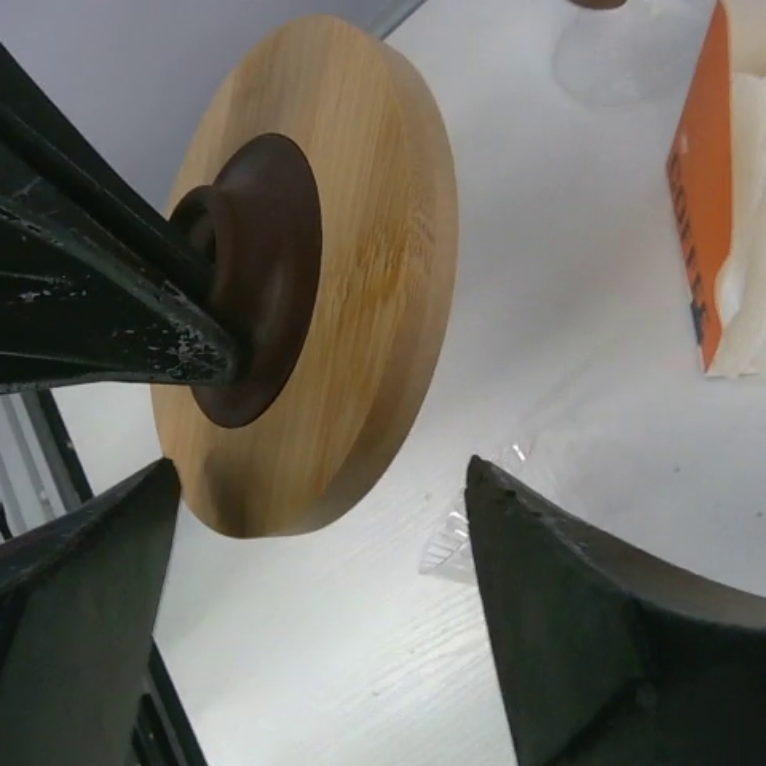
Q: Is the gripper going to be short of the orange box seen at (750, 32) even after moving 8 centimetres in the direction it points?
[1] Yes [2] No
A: 1
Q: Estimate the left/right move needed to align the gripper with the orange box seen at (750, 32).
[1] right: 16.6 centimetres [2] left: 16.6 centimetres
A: 1
